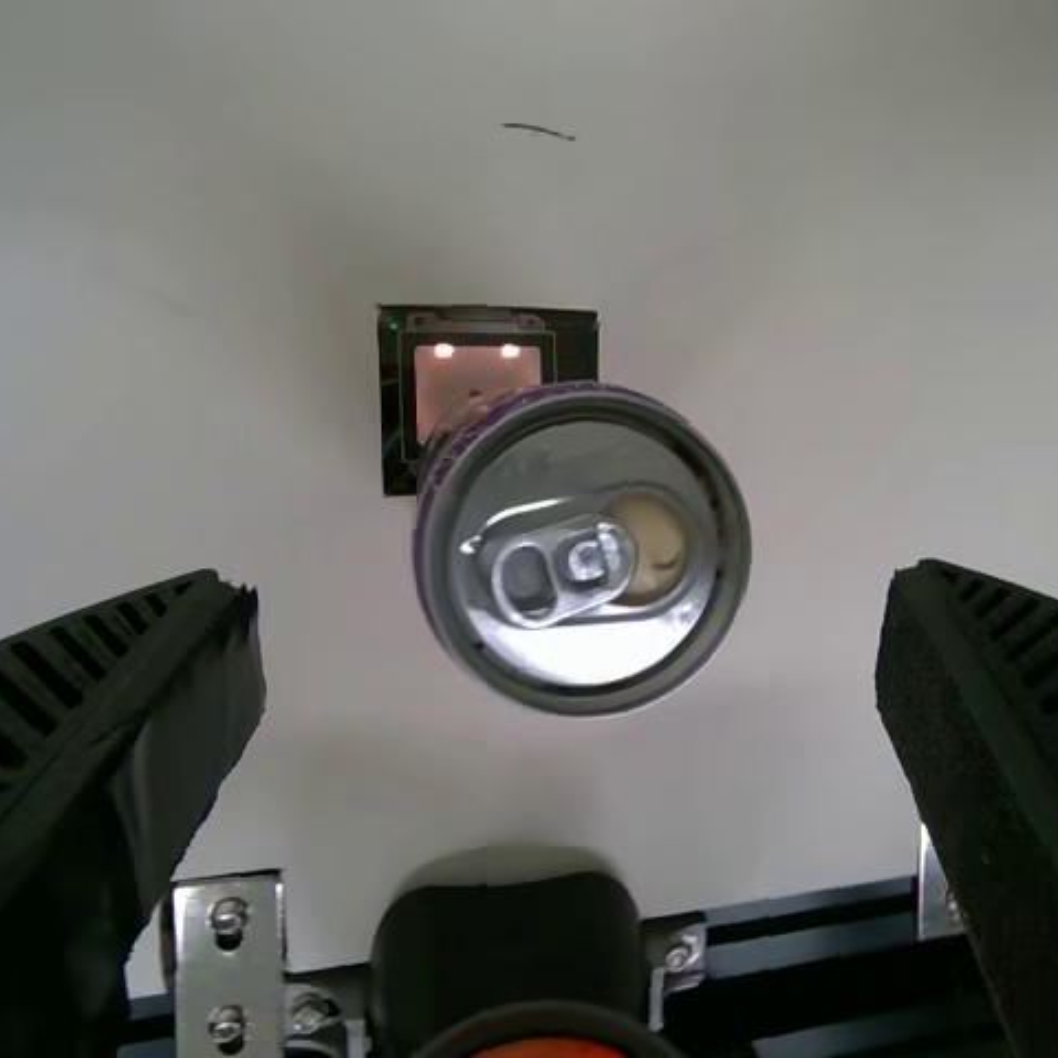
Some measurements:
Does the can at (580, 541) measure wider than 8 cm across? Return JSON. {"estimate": false}
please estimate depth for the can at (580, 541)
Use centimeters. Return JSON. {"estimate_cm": 13.8}
